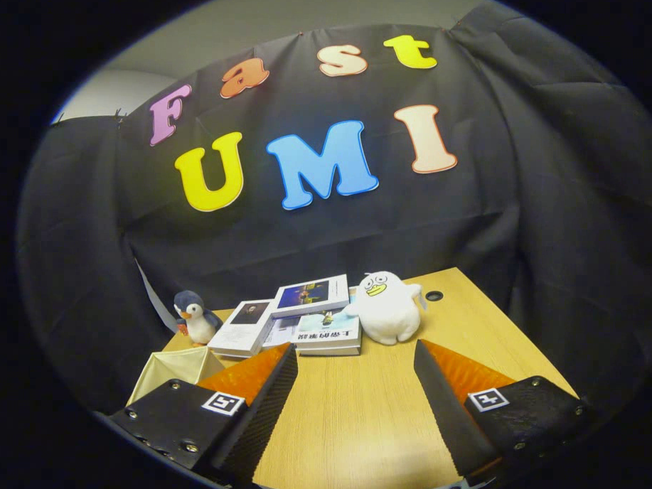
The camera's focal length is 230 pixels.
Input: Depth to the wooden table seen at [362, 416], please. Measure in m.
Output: 0.330 metres
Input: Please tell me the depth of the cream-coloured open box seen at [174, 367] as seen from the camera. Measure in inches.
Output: 15.9 inches
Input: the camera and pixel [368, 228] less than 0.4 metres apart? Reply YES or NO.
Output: NO
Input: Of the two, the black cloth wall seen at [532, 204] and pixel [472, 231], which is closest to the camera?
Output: The black cloth wall seen at [532, 204]
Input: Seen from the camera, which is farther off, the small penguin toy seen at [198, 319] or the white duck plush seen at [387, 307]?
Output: The small penguin toy
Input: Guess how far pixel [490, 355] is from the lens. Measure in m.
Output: 0.364 metres
